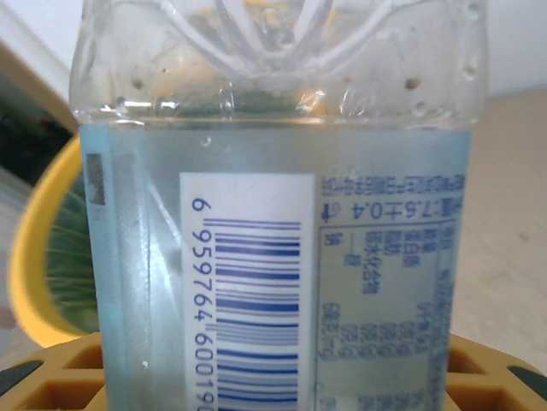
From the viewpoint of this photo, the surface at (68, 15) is 499 millimeters away.
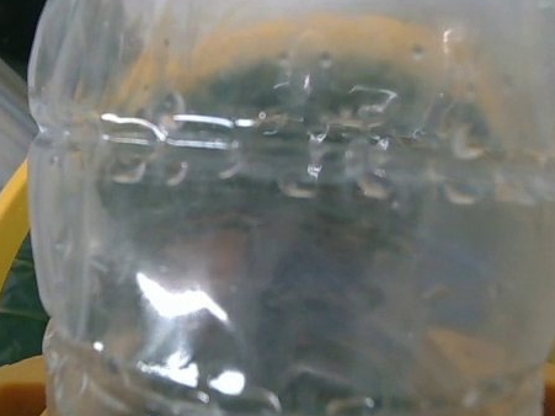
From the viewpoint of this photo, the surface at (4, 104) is 739 millimeters away.
